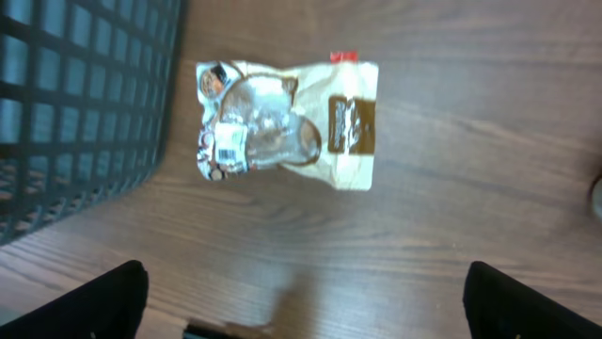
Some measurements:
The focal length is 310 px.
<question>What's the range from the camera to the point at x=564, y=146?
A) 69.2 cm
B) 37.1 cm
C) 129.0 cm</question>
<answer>B)</answer>
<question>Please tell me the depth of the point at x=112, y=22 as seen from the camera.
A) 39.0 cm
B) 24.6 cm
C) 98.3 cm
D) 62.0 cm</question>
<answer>B)</answer>
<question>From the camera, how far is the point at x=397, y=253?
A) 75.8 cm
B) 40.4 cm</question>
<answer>B)</answer>
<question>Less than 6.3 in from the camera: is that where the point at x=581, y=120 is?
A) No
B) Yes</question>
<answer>A)</answer>
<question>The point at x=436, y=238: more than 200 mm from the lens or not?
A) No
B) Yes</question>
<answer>B)</answer>
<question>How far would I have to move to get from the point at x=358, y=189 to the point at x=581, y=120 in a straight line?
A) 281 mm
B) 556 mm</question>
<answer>A)</answer>
